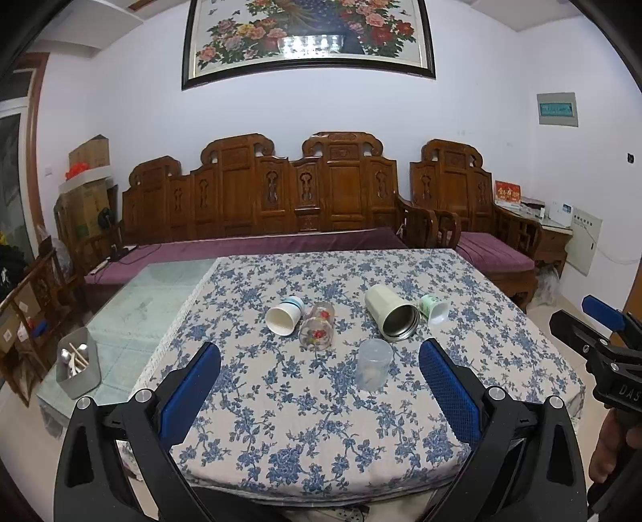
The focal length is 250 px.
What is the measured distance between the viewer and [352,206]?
1.545 m

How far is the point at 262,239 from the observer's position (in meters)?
1.470

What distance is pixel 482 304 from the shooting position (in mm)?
600

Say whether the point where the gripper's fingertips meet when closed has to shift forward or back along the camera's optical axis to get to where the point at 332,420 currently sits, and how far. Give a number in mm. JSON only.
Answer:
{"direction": "forward", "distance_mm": 216}

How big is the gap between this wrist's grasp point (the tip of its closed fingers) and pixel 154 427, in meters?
0.094

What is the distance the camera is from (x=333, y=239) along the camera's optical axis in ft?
4.615

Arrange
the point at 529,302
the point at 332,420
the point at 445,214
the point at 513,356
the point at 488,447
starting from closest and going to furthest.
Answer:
the point at 488,447 → the point at 332,420 → the point at 513,356 → the point at 445,214 → the point at 529,302

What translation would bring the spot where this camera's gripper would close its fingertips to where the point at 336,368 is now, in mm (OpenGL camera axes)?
(31, -149, -319)

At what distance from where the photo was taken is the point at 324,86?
4.239 feet

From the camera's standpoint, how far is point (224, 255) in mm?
1272

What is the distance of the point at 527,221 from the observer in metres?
1.148

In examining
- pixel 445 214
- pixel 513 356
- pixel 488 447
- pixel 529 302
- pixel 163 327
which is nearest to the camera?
pixel 488 447

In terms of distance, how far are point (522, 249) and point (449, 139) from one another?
0.925 metres

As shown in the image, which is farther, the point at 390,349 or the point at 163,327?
the point at 163,327

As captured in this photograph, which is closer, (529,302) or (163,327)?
(163,327)

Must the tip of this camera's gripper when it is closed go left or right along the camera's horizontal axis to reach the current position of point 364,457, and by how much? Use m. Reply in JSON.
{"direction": "right", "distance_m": 0.064}

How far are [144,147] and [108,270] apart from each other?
1.005 meters

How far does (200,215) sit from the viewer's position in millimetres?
1538

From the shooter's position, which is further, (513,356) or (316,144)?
(316,144)

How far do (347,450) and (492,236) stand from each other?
1.763m

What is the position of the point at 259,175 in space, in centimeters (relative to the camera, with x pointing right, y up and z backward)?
(-39.5, 63.5, -149.3)

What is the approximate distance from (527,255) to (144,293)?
198.2 cm

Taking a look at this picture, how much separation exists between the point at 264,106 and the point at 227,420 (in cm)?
169.7

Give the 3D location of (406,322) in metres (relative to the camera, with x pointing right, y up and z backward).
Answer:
(0.195, -0.113, -0.530)

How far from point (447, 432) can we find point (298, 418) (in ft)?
0.808

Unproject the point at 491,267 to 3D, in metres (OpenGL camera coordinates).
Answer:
(0.878, 0.028, -1.048)

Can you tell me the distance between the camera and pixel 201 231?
1.560 metres
